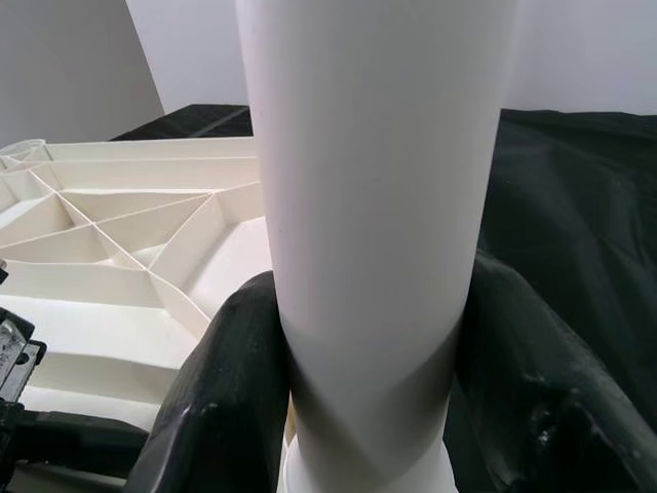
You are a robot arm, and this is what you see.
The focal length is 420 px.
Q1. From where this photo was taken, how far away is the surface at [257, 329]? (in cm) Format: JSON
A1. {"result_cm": 6.6}

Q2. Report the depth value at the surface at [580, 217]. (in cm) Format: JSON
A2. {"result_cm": 40.2}

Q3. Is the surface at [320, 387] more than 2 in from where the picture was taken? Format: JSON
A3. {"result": true}

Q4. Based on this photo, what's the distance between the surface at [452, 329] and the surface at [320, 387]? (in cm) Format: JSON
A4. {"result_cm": 2.5}

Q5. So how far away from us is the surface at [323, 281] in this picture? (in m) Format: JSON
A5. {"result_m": 0.061}

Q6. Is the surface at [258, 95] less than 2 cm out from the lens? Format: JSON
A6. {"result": false}

